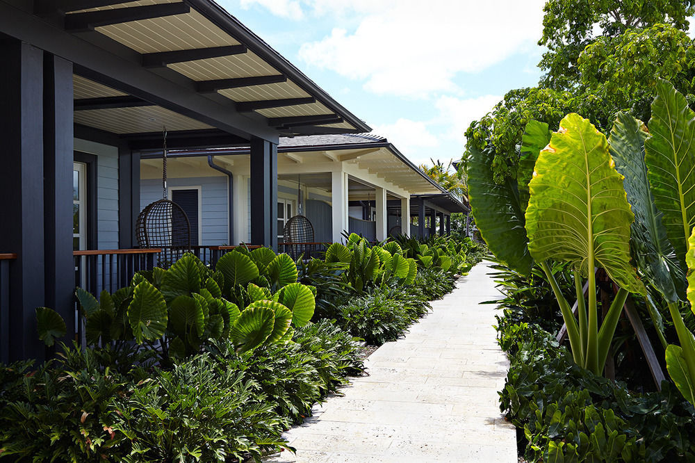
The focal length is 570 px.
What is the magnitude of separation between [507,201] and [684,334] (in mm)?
1653

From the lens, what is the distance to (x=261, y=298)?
4.69m

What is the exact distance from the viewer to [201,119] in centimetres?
701

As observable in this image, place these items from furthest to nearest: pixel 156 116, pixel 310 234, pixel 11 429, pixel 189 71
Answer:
pixel 310 234 > pixel 156 116 > pixel 189 71 > pixel 11 429

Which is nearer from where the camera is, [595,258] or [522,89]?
[595,258]

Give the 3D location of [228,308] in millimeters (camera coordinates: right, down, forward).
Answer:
(-914, 589, 4391)

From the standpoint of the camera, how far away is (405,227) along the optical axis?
21547mm

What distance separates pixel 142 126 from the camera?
340 inches

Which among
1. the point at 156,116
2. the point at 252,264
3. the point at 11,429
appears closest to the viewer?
the point at 11,429

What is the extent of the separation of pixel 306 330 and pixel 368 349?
63.9 inches

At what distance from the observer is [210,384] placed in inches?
140

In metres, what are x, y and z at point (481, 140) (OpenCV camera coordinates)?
(1.37, -0.94, 5.87)

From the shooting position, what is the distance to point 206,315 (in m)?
4.20

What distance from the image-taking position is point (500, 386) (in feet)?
16.5

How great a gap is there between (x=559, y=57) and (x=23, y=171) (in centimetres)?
1394

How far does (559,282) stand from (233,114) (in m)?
4.58

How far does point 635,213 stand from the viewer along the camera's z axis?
129 inches

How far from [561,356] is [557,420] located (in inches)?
40.2

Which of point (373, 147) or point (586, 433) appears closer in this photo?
point (586, 433)

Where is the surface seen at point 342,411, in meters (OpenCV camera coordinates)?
(-0.04, 1.38, 4.41)

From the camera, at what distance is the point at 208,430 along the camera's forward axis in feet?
10.7

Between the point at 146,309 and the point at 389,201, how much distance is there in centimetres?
2360

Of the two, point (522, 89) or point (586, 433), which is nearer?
point (586, 433)
